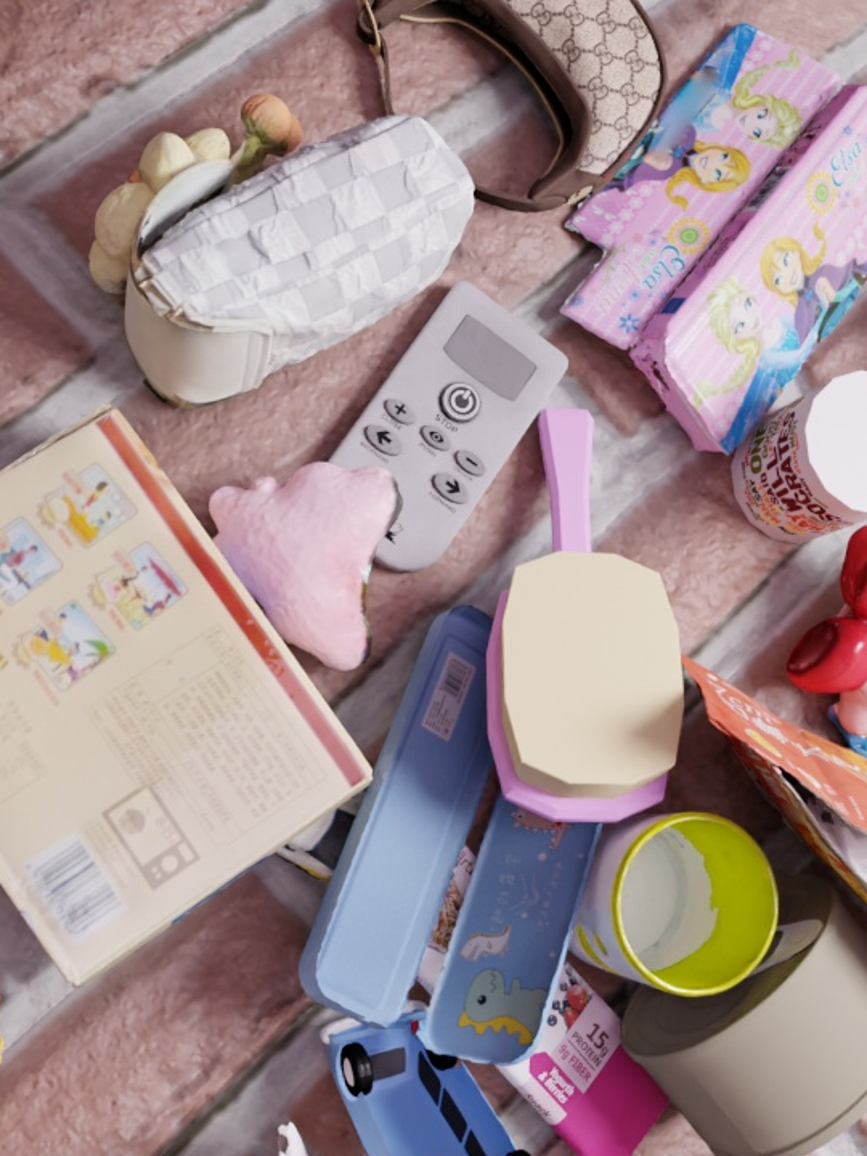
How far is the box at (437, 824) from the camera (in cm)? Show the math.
Edges: (489, 616), (336, 1012)
Real size ≈ 20.3 cm
Size in the image = √((489 - 336)² + (1012 - 616)²) = 425 px
Focal length ≈ 1470 px
Depth = focal length · real size / size in the image = 1470 · 20.3 / 425 = 70.2 cm
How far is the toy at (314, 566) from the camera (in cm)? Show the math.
Edges: (326, 461), (326, 667)
Real size ≈ 9.9 cm
Size in the image = 667 - 461 = 206 px
Depth = focal length · real size / size in the image = 1470 · 9.9 / 206 = 70.6 cm
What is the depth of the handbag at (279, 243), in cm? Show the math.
Edges: (124, 330), (456, 153)
Real size ≈ 18.0 cm
Size in the image = √((456 - 124)² + (330 - 153)²) = 376 px
Depth = focal length · real size / size in the image = 1470 · 18.0 / 376 = 70.4 cm
